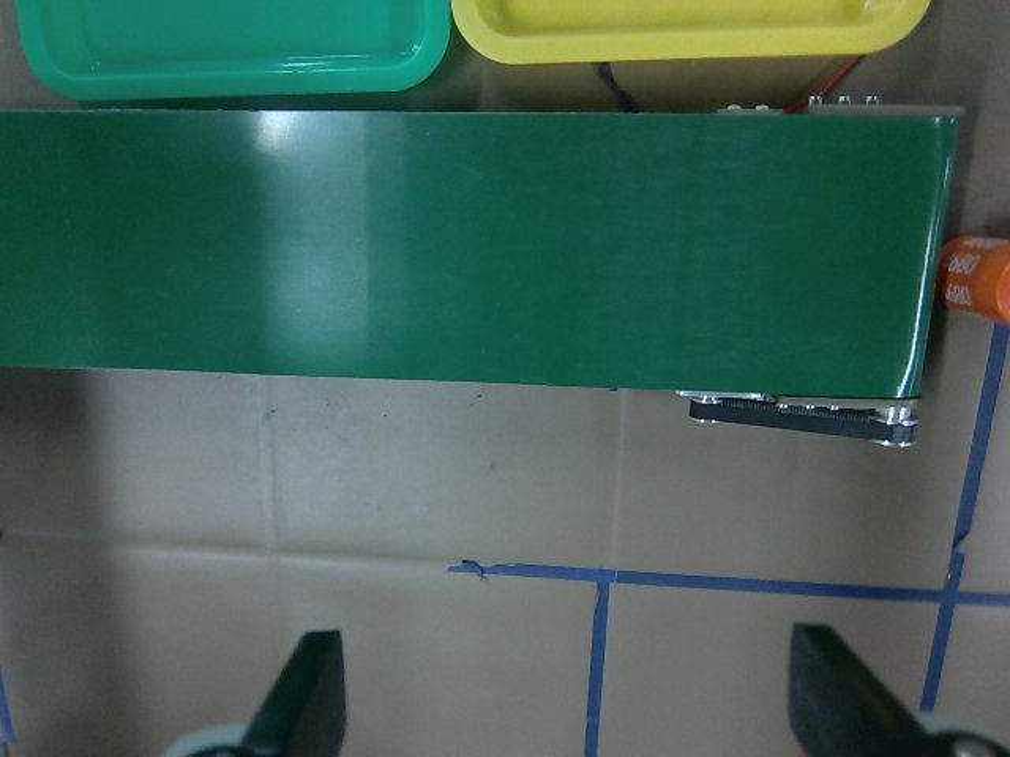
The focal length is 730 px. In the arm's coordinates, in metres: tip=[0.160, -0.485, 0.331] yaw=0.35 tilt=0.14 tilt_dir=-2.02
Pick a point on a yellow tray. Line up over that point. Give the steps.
Yellow tray: at (507, 30)
Spot straight below the gripper: (576, 372)
Error right in the image ≈ -0.039 m
Error up in the image ≈ 0.207 m
Image right, in the arm's axes = (cos(yaw), sin(yaw)) = (cos(0.35), sin(0.35)) = (0.939, 0.343)
Image up, in the arm's axes = (-sin(yaw), cos(yaw)) = (-0.343, 0.939)
Move = error right × image right + error up × image up = -0.039 × (0.939, 0.343) + 0.207 × (-0.343, 0.939) = (-0.108, 0.181) m
Goal = tip + move = (0.160, -0.485) + (-0.108, 0.181) = (0.052, -0.304) m
Length of the move = √((-0.108)² + 0.181²) = 0.211 m
Lined up already (within 0.02 m)? 0.211 ≥ 0.02, so no
